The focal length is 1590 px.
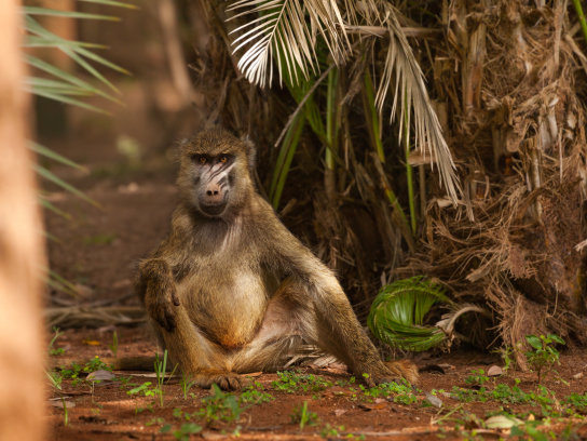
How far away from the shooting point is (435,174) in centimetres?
1049

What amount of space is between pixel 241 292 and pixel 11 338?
5.97m

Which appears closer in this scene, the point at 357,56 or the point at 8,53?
the point at 8,53

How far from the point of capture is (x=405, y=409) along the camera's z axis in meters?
7.72

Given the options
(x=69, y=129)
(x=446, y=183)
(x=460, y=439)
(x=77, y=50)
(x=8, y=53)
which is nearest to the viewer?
(x=8, y=53)

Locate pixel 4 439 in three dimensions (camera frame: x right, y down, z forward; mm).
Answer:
(-659, 499, 3637)

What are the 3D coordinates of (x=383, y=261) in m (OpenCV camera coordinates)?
(0.65, 0.29, 11.55)

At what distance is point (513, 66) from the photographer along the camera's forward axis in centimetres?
1001

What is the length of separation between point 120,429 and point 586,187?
4.67 meters

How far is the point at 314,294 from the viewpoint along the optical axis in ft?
31.7

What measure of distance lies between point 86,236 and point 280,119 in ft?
19.2

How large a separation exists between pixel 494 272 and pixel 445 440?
3.65m

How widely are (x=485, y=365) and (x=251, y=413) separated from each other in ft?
10.5

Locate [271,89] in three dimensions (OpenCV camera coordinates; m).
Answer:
(-0.16, -0.96, 11.67)

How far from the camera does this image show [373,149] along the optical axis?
36.1 ft

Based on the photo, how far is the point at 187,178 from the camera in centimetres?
982

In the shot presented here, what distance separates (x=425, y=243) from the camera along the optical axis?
10.5m

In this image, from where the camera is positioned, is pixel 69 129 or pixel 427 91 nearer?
pixel 427 91

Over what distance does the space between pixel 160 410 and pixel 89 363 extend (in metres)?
2.56

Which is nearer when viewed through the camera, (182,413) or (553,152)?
(182,413)

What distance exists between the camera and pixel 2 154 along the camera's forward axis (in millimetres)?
3690

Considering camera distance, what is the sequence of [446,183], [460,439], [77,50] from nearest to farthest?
[460,439]
[77,50]
[446,183]

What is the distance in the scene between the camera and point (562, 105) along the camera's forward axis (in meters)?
10.4
